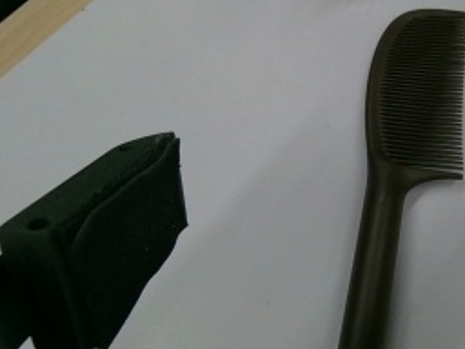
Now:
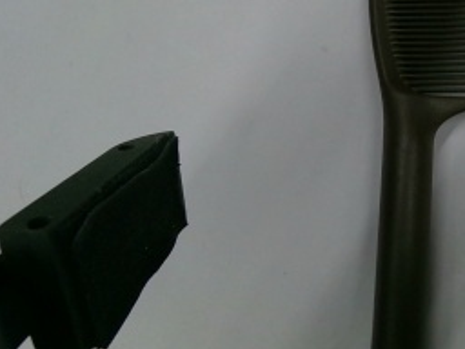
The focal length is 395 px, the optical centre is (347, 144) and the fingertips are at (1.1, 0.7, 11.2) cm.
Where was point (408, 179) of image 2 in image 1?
[381, 225]
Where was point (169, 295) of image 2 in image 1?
[159, 316]
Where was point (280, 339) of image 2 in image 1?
out of view
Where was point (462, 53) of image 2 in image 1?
[431, 138]
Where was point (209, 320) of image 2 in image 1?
[191, 342]
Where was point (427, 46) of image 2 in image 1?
[406, 129]
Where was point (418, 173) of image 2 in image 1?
[390, 221]
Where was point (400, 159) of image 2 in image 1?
[376, 210]
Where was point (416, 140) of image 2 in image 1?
[391, 197]
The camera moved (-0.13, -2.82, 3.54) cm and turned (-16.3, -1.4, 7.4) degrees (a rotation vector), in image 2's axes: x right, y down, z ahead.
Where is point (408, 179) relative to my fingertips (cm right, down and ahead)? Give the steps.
Match in image 1: (381, 225)
Lens distortion: small
Without the rotation = (381, 225) rotated by (16.3, 1.4, -7.4) degrees = (393, 106)
Parallax in y = 106 - 179 = -73 px
Pixels from centre = 106 - 144 = -38 px
Depth = (focal length × move down - pixels from centre × move ahead) / parallax = (395 × (-2.82) - (-38) × 3.54) / (-73) = (-1113.9 - (-134.52)) / (-73) = -979.38 / (-73) = 13.4 cm
Right of the camera = (x - centre x) × depth / focal length = (408 - 347) × 13.4 / 395 = 2.1 cm
Down from the camera = (y - centre y) × depth / focal length = (179 - 144) × 13.4 / 395 = 1.2 cm
From the fingertips = (right, down, depth) - fingertips = (2.1, 1.2, 13.4) - (1.1, 0.7, 11.2) = (1.0, 0.5, 2.2) cm
Between the fingers? no
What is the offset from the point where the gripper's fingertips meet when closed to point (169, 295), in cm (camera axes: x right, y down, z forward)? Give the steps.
Match in image 1: (159, 316)
Lens distortion: small
Without the rotation = (159, 316) rotated by (16.3, 1.4, -7.4) degrees = (200, 213)
Parallax in y = 213 - 295 = -82 px
Pixels from centre = 213 - 144 = 69 px
Depth = (focal length × move down - pixels from centre × move ahead) / parallax = (395 × (-2.82) - 69 × 3.54) / (-82) = (-1113.9 - 244.26) / (-82) = -1358.16 / (-82) = 16.6 cm
Right of the camera = (x - centre x) × depth / focal length = (169 - 347) × 16.6 / 395 = -7.5 cm
Down from the camera = (y - centre y) × depth / focal length = (295 - 144) × 16.6 / 395 = 6.3 cm
From the fingertips = (right, down, depth) - fingertips = (-7.5, 6.3, 16.6) - (1.1, 0.7, 11.2) = (-8.6, 5.6, 5.4) cm
Between the fingers? no
